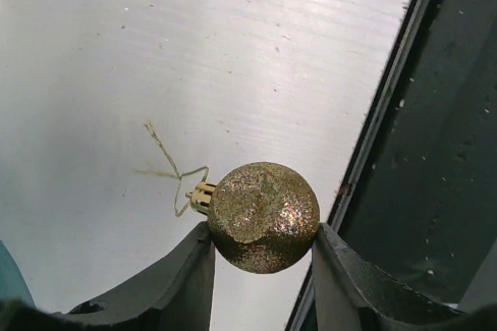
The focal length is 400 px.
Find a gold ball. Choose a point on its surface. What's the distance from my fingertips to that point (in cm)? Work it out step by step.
Where the fingertips would meet: pixel (264, 231), depth ≈ 14.9 cm
Gold ball: pixel (263, 210), depth ≈ 13.0 cm
Forward = object depth − fingertip depth = 13.0 − 14.9 = -1.9 cm
Right of the fingertips ≈ 0.0 cm
Down from the fingertips ≈ -0.9 cm
Distance = √(forward² + right² + down²) = √((-1.9)² + 0.0² + (-0.9)²) = 2.1 cm
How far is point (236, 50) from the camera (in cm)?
19.6
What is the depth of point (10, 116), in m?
0.179
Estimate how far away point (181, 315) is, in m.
0.081
